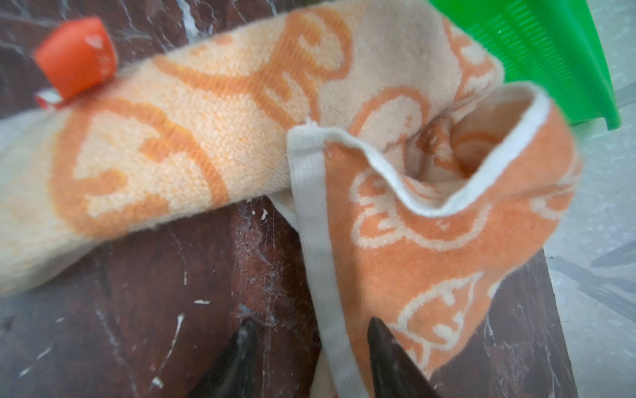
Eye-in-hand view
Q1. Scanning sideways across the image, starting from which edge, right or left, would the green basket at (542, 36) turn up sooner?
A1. right

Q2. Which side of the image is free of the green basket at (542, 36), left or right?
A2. left

